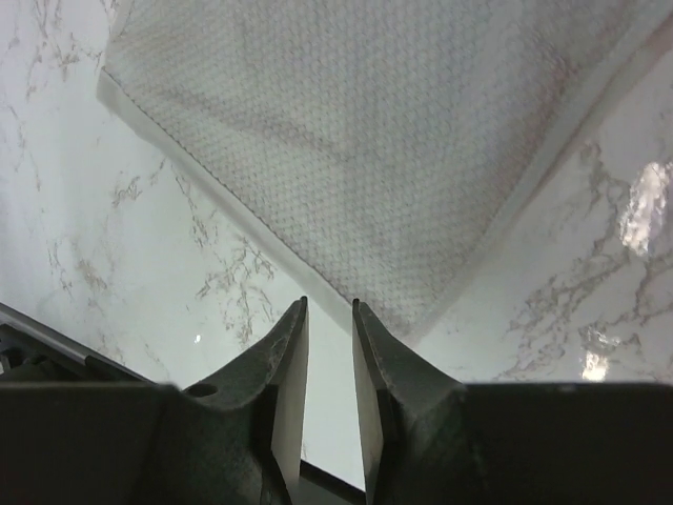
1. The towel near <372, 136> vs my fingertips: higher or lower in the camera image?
higher
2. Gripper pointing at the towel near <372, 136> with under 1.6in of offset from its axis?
yes
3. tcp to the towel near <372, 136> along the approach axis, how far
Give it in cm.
approx. 7.7cm
